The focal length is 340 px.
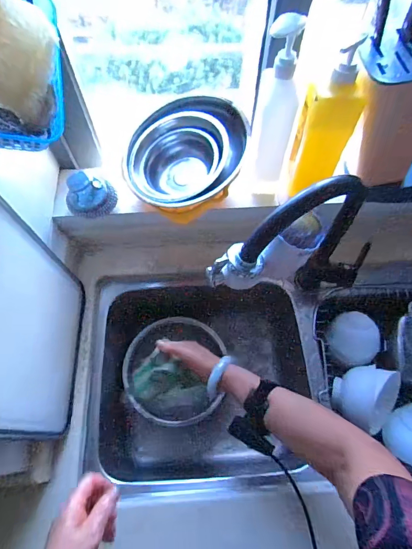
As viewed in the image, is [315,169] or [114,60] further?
[114,60]

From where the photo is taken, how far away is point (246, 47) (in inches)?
25.55

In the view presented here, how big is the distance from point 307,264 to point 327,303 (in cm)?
8.5

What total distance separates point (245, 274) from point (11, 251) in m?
0.309

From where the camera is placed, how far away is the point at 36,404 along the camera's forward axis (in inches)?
20.50

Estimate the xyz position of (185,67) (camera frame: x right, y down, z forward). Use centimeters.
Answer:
(-4.2, -41.6, 69.4)

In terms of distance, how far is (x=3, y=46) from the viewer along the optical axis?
0.350m

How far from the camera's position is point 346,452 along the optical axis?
42.1cm

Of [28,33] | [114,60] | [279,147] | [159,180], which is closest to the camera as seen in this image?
[28,33]

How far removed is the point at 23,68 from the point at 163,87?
15.53 inches

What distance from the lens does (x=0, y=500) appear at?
491mm

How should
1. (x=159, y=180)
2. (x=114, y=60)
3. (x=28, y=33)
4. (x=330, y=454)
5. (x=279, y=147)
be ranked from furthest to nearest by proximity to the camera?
(x=114, y=60) > (x=159, y=180) > (x=279, y=147) > (x=330, y=454) > (x=28, y=33)

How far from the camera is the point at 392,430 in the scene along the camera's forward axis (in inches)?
24.15

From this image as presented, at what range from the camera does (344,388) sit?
627 millimetres

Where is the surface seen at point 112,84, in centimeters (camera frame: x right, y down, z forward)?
(-19.4, -39.3, 71.3)

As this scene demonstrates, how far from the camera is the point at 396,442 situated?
0.608 m

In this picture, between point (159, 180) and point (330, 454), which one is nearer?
point (330, 454)

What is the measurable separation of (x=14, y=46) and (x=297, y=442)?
572 millimetres

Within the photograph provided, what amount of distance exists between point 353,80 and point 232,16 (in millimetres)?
320

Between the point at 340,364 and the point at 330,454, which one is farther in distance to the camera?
the point at 340,364

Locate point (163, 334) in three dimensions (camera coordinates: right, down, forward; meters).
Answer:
(-0.096, 0.134, 0.771)

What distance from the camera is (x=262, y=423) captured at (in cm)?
50.1

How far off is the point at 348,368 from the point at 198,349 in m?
0.308
